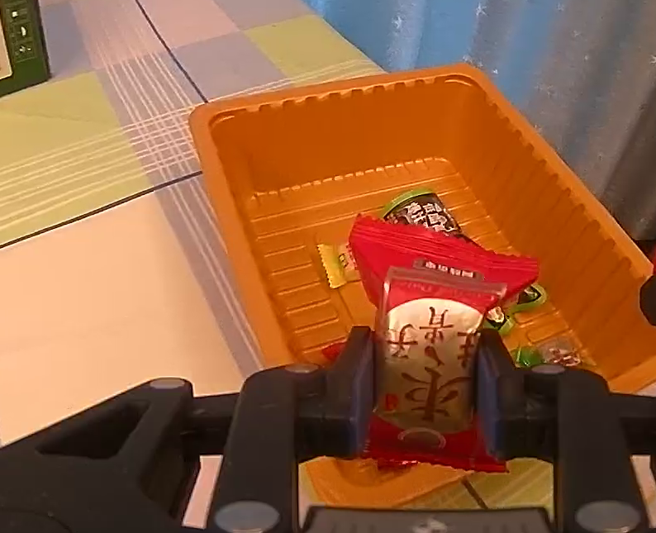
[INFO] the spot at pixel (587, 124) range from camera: 43.7 inches
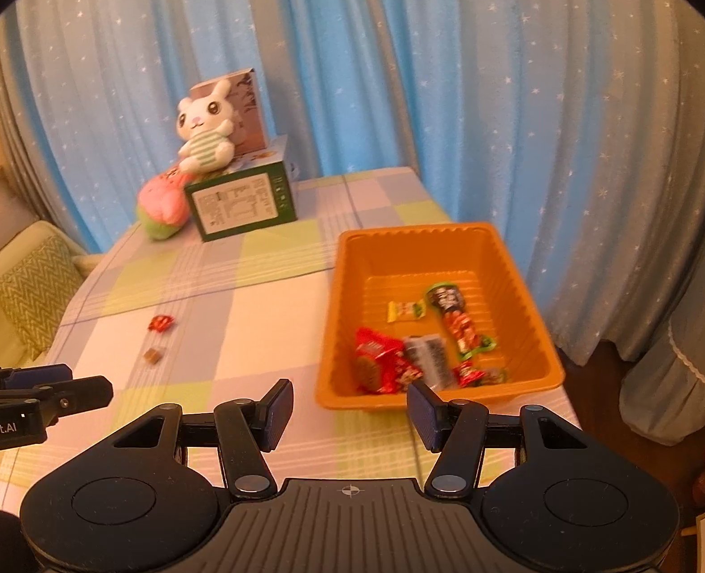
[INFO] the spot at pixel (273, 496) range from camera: 2.0 inches
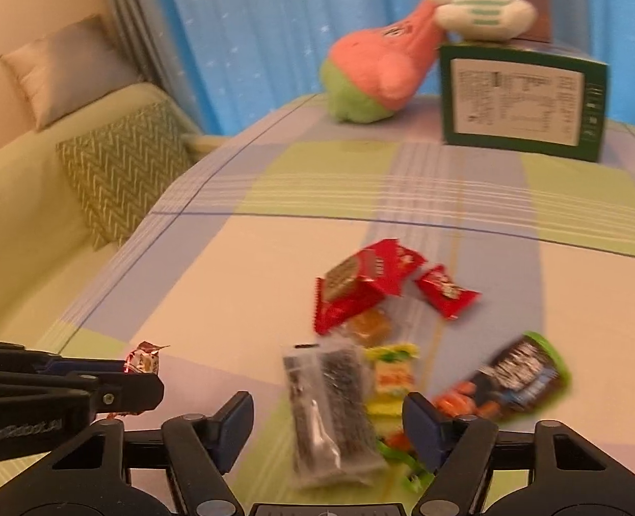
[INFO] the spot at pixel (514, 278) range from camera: 9.9 inches
